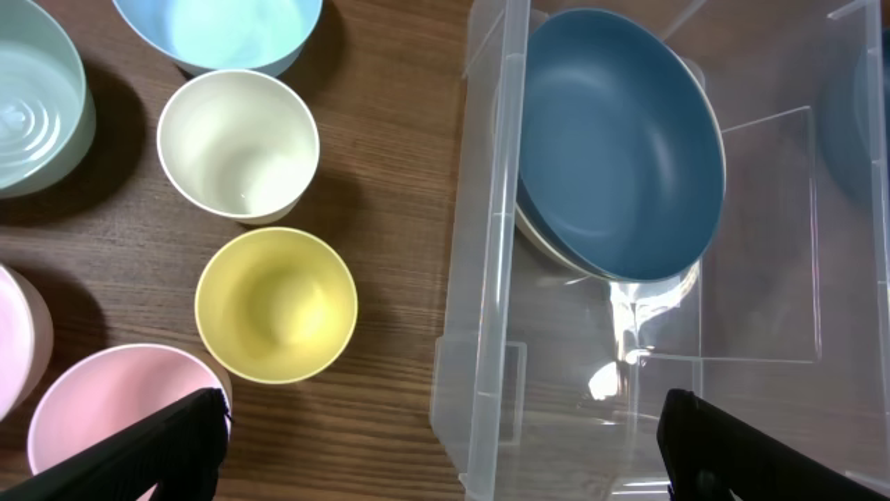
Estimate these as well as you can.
Along where the gripper points, the separation between its tips and the container located at (566, 348) is 21.6 cm.
The yellow cup sits 22.9 cm from the gripper's fingertips.
Right now, the blue bowl located at (622, 162) is 33.0 cm from the gripper tips.
